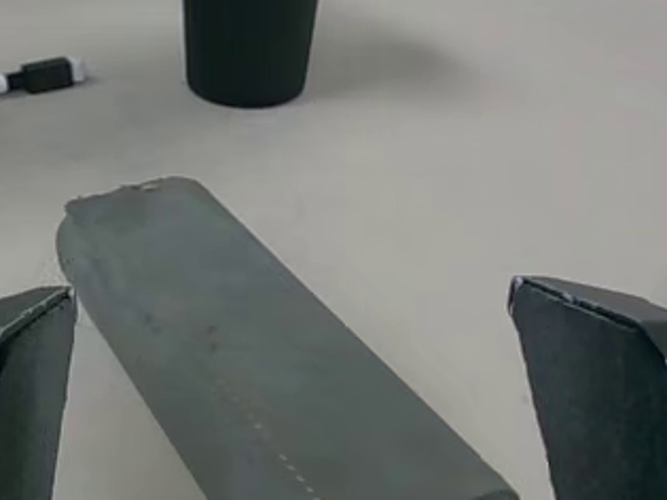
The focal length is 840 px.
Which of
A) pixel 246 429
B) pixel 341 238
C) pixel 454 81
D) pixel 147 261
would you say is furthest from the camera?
pixel 454 81

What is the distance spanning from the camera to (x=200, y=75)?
39.0 cm

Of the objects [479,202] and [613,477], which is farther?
[479,202]

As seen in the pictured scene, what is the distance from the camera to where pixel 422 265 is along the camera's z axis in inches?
11.77

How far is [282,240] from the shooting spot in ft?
0.99

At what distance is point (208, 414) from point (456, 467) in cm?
5.7

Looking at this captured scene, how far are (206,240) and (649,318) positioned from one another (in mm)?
177

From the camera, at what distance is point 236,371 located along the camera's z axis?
20.1 centimetres

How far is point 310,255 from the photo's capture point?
29.7 cm

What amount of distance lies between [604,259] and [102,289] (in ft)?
0.60

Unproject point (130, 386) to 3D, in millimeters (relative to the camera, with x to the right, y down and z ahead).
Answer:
(-58, 39, 233)

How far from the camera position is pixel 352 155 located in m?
0.36

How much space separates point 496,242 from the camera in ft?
1.04

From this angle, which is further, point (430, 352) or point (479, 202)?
point (479, 202)

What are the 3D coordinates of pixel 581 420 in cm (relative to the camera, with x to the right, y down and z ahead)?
(2.5, 1.8, 9.1)

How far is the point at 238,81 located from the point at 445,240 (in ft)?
0.42

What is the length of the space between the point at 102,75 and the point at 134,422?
0.775ft

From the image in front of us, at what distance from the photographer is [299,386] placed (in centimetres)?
20.1

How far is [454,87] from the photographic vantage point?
435 mm

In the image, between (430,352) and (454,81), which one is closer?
(430,352)

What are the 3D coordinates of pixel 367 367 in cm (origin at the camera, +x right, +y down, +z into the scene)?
(0.8, 2.9, 21.1)

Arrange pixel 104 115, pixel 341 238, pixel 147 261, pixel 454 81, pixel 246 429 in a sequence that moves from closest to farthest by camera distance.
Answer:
pixel 246 429
pixel 147 261
pixel 341 238
pixel 104 115
pixel 454 81

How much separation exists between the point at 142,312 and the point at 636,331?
158mm
